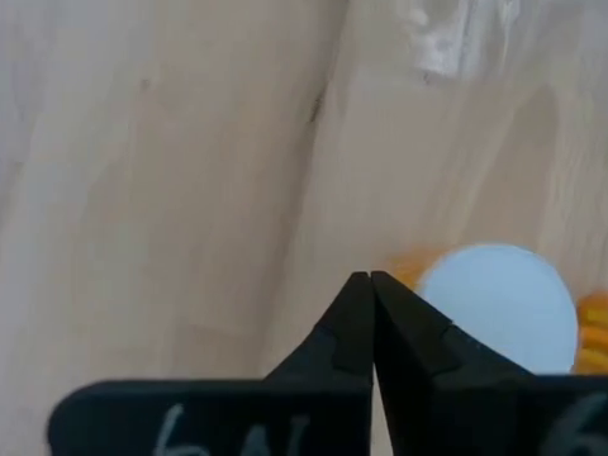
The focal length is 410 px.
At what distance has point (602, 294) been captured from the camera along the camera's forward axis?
0.165 m

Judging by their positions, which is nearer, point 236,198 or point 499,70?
point 499,70

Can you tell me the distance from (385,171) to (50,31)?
0.190m

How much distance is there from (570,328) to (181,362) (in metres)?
0.175

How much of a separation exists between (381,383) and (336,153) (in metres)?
0.108

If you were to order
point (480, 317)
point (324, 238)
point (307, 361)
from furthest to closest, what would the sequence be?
point (324, 238) → point (480, 317) → point (307, 361)

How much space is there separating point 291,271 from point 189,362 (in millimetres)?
83

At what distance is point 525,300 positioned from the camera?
102mm

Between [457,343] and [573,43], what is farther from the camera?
[573,43]

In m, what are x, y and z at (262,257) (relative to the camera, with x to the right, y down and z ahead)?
(-0.021, 0.015, 0.213)

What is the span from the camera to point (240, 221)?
0.214 metres

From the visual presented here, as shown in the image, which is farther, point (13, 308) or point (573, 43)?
point (13, 308)

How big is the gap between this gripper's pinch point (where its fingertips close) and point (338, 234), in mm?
64

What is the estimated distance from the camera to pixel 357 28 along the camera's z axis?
174 mm

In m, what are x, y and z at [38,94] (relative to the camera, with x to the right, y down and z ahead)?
(-0.136, -0.069, 0.217)

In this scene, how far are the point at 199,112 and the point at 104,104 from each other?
49 millimetres

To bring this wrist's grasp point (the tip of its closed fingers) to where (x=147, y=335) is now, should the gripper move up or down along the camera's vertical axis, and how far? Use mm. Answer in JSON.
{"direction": "down", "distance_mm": 36}

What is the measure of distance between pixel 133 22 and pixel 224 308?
157mm

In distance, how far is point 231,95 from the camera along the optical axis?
0.712 ft

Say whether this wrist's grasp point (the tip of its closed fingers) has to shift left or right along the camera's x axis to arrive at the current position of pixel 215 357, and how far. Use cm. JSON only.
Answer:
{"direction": "left", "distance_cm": 6.1}

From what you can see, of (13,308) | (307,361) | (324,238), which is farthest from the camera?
(13,308)

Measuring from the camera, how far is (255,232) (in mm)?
214

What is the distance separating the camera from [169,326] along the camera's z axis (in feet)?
0.693

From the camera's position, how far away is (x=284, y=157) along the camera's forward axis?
0.708 ft

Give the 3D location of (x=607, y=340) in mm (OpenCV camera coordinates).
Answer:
(115, 42, 147)

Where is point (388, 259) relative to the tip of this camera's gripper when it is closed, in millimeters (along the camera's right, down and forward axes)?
(18, -5, 61)

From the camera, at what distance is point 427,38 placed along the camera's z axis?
0.174m
